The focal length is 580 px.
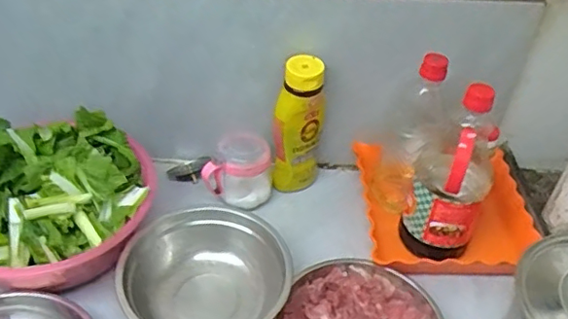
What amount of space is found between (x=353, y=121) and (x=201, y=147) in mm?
282

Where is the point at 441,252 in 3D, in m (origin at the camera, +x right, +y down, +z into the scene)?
(0.221, 0.131, 0.813)

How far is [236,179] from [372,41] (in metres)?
0.293

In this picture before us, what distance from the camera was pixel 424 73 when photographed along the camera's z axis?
776 mm

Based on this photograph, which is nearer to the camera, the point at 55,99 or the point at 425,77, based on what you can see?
the point at 425,77

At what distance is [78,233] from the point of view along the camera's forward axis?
2.389 ft

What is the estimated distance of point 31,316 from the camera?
2.332 feet

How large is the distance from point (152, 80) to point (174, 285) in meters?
0.357

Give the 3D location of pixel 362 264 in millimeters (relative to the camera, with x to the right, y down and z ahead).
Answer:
(107, 143, 791)

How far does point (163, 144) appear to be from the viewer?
40.95 inches

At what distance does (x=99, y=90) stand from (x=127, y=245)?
0.313 m

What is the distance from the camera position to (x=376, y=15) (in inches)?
31.87

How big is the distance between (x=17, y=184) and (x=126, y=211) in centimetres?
14.0

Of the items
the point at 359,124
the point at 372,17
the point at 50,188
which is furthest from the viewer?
the point at 359,124

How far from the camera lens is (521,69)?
87.2cm

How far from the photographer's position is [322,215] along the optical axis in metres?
0.905

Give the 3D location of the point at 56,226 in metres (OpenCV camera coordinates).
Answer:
(-0.280, 0.082, 0.714)

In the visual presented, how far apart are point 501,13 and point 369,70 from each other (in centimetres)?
20.0

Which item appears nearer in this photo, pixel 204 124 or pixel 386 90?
pixel 386 90

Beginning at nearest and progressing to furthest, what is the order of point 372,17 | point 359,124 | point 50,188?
1. point 50,188
2. point 372,17
3. point 359,124

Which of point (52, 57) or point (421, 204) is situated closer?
point (421, 204)

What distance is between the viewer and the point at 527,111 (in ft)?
3.027

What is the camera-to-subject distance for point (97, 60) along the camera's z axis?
35.63 inches
